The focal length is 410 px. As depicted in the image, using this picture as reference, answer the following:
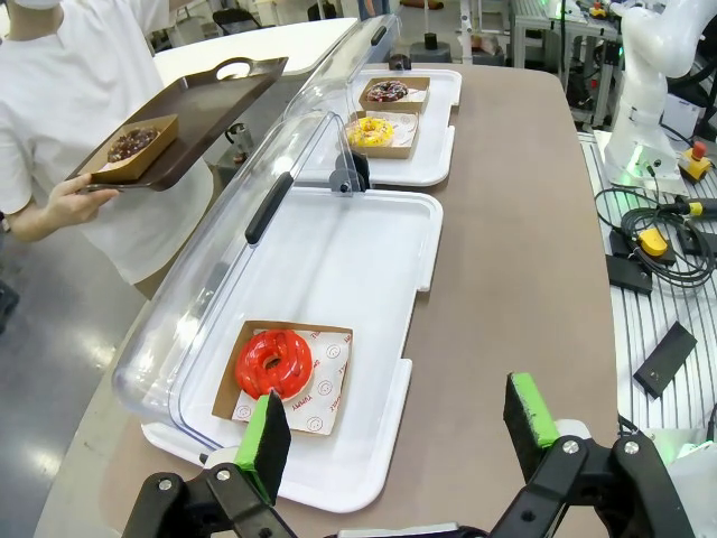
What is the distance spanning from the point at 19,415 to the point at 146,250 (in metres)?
1.588

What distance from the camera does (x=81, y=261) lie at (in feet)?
6.738

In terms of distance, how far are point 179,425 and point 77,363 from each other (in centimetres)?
179.8

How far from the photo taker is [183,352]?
0.300 meters

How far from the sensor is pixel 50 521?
3.461 ft

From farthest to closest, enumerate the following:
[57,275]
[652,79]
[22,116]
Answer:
1. [57,275]
2. [652,79]
3. [22,116]

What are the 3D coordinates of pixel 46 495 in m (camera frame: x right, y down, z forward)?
(-1.318, 0.935, 1.156)

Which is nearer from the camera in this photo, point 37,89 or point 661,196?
point 37,89

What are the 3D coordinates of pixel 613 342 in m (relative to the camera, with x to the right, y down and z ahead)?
(0.320, 0.085, 0.436)

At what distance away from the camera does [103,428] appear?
1.336 metres

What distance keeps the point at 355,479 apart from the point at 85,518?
1426 mm

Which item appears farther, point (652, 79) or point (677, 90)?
point (677, 90)

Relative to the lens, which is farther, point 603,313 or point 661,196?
point 661,196

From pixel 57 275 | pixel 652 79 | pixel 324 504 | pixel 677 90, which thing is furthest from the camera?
pixel 57 275

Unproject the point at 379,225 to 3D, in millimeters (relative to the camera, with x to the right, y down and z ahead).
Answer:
(32, -73, 606)

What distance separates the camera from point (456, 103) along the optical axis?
0.779 metres

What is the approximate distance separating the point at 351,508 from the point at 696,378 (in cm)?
60.5

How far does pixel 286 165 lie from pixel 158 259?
0.539 meters

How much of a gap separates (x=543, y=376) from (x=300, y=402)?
282mm

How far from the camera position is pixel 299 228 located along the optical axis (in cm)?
62.8

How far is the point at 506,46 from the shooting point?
254.3cm

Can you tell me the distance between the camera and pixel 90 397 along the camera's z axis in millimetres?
1464

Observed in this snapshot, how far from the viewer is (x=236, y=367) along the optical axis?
0.454m
